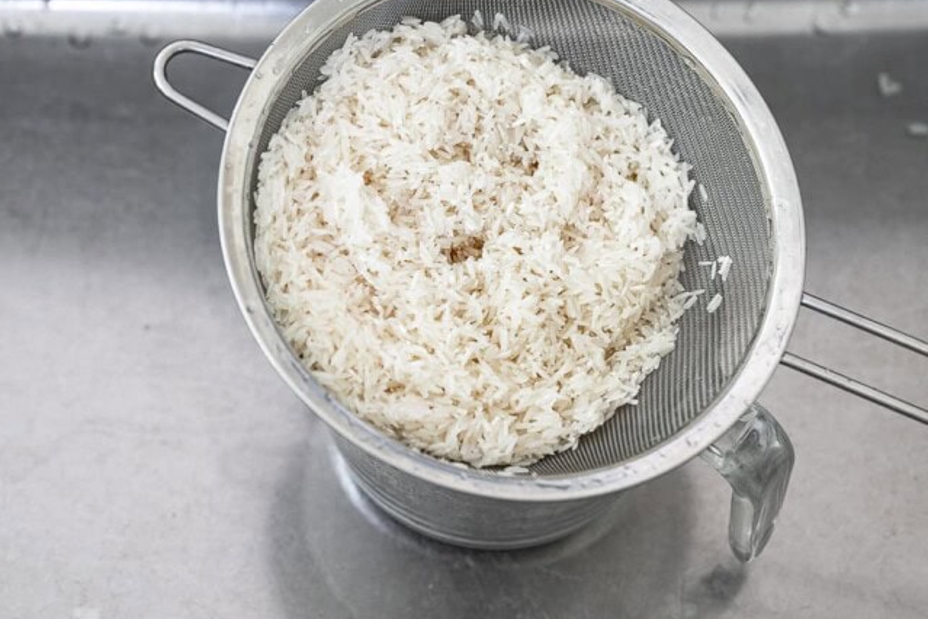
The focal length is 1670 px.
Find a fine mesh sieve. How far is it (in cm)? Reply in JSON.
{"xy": [694, 143], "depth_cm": 63.0}
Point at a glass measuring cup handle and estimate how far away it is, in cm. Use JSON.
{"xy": [753, 477], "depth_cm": 59.4}
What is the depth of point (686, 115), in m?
0.630
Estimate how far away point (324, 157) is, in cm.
61.4
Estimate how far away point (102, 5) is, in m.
0.802
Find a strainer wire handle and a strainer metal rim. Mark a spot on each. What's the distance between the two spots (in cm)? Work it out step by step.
Strainer wire handle: at (177, 93), depth ~ 62.3 cm
Strainer metal rim: at (641, 13), depth ~ 61.8 cm
Gap across the image ~ 17.4 cm
Depth gap = 62.3 - 61.8 = 0.5 cm
Total distance = sqrt(gap across the image**2 + depth gap**2) = sqrt(17.4**2 + 0.5**2) = 17.4 cm
